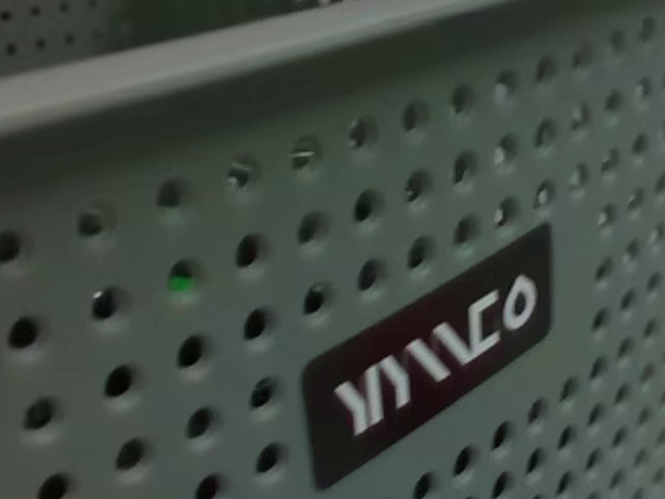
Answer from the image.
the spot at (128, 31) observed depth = 43.4 cm
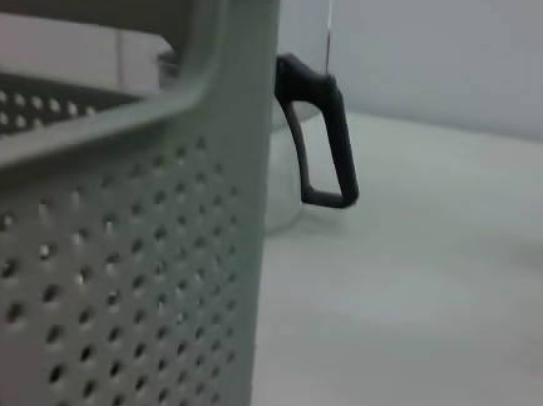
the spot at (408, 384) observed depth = 35.9 cm
